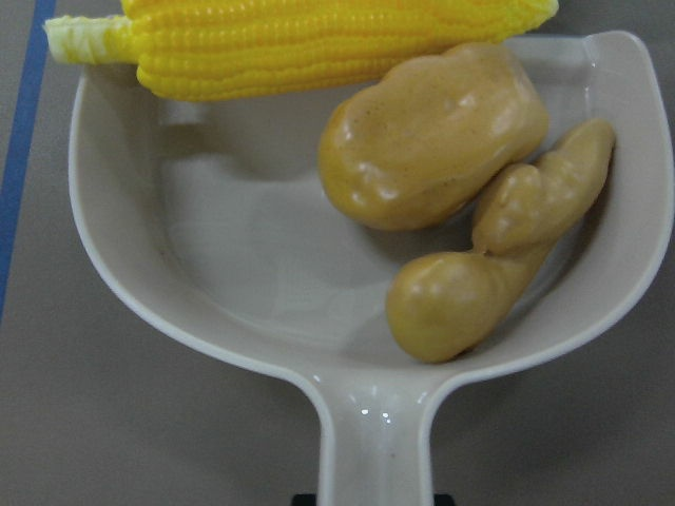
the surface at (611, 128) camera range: 20cm
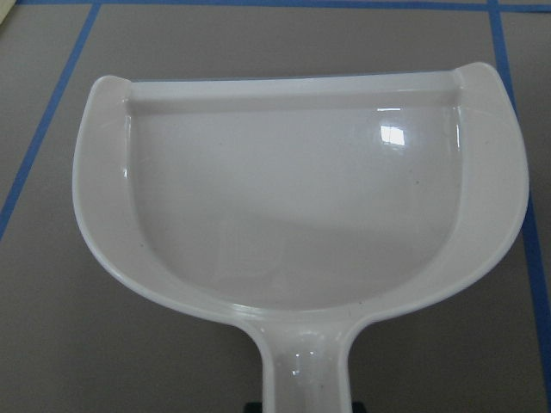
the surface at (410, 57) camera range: 35cm
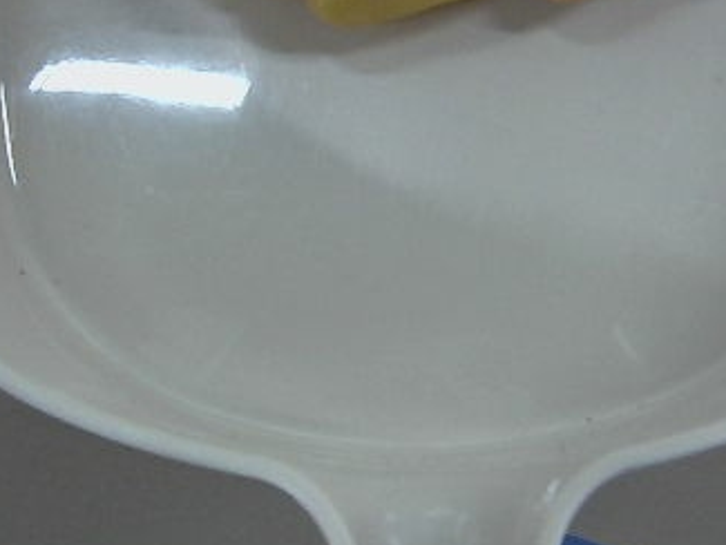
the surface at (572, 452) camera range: 17cm
